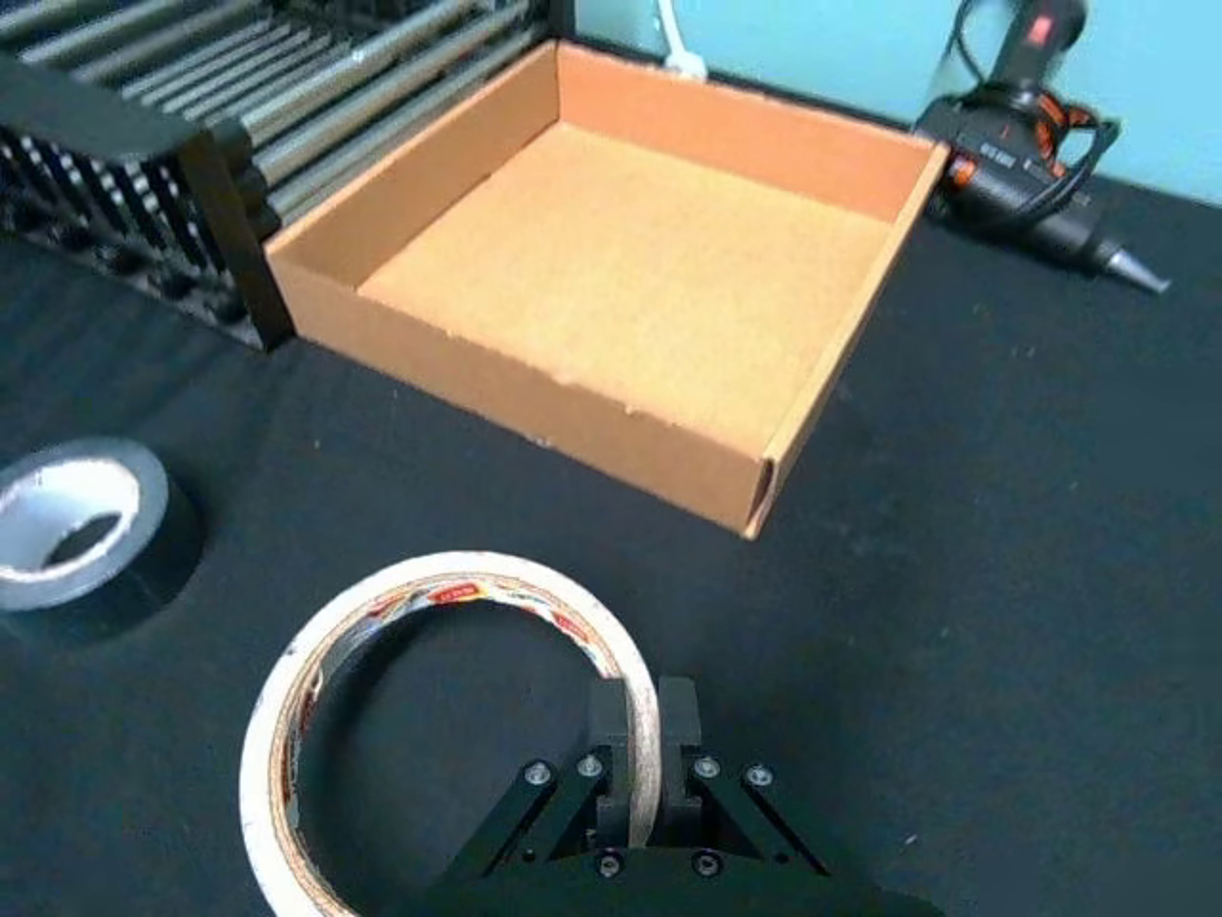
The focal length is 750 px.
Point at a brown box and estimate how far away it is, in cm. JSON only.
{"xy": [625, 258], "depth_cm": 32.5}
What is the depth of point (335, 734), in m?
0.201
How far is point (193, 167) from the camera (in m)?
0.231
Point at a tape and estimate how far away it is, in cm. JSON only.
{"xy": [104, 545], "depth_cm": 20.8}
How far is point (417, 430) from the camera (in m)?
0.267
